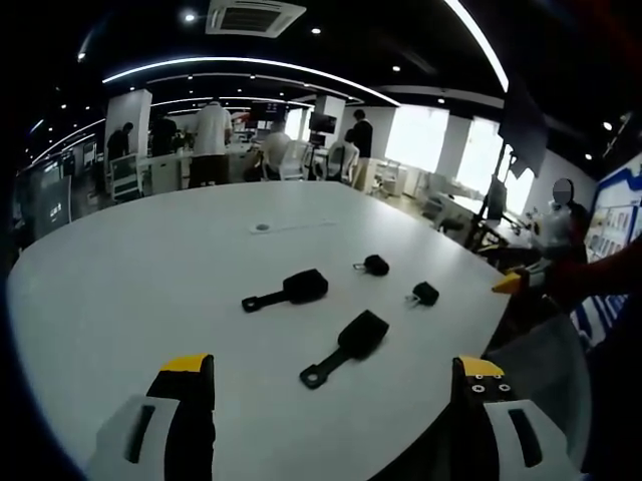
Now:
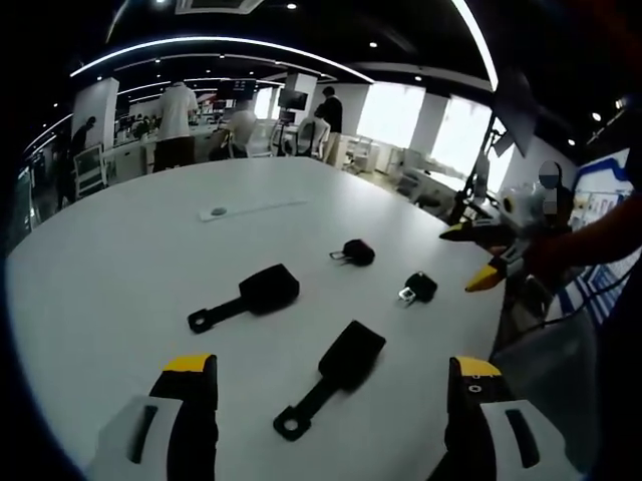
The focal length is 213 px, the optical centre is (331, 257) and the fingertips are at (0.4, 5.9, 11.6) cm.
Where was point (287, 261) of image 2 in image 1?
[319, 267]
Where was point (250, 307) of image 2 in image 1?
[290, 297]
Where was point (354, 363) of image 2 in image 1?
[364, 339]
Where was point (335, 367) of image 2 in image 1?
[349, 340]
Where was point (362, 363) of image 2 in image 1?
[371, 340]
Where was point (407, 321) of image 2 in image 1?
[412, 318]
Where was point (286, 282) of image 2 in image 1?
[318, 281]
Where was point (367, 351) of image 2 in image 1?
[375, 332]
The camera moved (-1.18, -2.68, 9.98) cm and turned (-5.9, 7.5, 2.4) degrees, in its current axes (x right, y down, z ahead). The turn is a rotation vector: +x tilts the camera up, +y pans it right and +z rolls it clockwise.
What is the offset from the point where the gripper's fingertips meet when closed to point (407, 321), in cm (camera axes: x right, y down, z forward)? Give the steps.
In image 1: (412, 318)
Lens distortion: small
Corrected for the turn = (412, 318) rotated by (5.9, -7.5, -2.4) degrees = (382, 290)
Parallax in y = 290 - 321 = -31 px
Pixels from centre = 290 - 257 = 33 px
Depth = (focal length * move down - pixels from centre * move ahead) / parallax = (213 * (-2.68) - 33 * 9.98) / (-31) = (-570.84 - 329.34) / (-31) = -900.18 / (-31) = 29.0 cm
Right of the camera: about 11.3 cm
Down from the camera: about 9.4 cm
From the fingertips = (right, down, depth) - fingertips = (11.3, 9.4, 29.0) - (0.4, 5.9, 11.6) = (10.9, 3.5, 17.4) cm
Between the fingers? no
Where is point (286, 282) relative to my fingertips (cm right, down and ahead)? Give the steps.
In image 1: (318, 281)
Lens distortion: small
Corrected for the turn = (318, 281) rotated by (5.9, -7.5, -2.4) degrees = (290, 260)
Parallax in y = 260 - 282 = -22 px
Pixels from centre = 260 - 257 = 3 px
Depth = (focal length * move down - pixels from centre * move ahead) / parallax = (213 * (-2.68) - 3 * 9.98) / (-22) = (-570.84 - 29.94) / (-22) = -600.78 / (-22) = 27.3 cm
Right of the camera = (x - centre x) * depth / focal length = (286 - 331) * 27.3 / 213 = -5.8 cm
Down from the camera = (y - centre y) * depth / focal length = (282 - 257) * 27.3 / 213 = 3.2 cm
From the fingertips = (right, down, depth) - fingertips = (-5.8, 3.2, 27.3) - (0.4, 5.9, 11.6) = (-6.2, -2.7, 15.7) cm
Between the fingers? no
